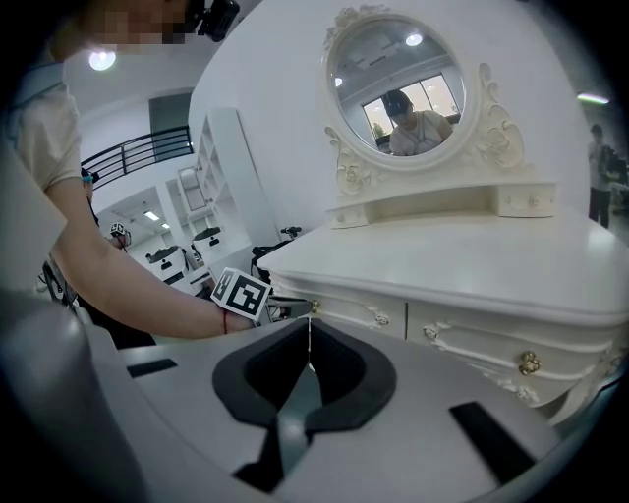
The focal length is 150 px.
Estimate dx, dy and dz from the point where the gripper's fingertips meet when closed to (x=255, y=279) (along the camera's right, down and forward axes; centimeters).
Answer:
(-8.9, 0.1, 12.9)

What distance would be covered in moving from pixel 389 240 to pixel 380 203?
0.637ft

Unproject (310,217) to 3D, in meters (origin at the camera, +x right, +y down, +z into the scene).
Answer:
(-0.016, -0.173, 0.856)

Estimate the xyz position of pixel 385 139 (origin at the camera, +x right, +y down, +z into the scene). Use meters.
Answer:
(0.262, -0.388, 0.431)

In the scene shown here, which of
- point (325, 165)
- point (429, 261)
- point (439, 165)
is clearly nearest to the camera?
point (429, 261)

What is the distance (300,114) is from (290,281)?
2.531 feet

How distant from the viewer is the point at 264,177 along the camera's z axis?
3.387ft

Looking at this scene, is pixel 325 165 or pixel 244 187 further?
pixel 244 187

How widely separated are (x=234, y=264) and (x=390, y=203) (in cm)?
103.1

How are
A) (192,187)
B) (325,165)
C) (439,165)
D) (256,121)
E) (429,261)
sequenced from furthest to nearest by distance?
(192,187) → (256,121) → (325,165) → (439,165) → (429,261)

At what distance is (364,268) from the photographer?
266 mm

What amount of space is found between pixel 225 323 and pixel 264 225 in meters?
1.030

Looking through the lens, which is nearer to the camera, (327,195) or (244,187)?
(327,195)

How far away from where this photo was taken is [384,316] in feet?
0.766

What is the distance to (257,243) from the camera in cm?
112.3

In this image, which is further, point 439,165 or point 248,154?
point 248,154

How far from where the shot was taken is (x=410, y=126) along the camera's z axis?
356 mm

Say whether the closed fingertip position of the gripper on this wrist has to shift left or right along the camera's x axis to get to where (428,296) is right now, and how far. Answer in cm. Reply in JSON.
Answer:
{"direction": "right", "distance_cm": 15.1}

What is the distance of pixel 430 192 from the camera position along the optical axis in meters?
0.322

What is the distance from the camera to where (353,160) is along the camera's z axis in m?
0.522

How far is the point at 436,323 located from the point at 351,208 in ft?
1.365

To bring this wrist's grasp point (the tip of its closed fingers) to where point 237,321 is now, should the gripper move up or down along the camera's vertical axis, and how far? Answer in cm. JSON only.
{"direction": "down", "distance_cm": 6.6}

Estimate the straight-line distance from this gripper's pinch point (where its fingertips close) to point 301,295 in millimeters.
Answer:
280

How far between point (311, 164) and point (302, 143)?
0.122 m

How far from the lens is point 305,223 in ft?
2.989

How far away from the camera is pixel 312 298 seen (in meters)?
0.351

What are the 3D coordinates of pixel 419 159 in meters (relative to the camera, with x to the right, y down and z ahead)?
(0.335, -0.276, 0.368)
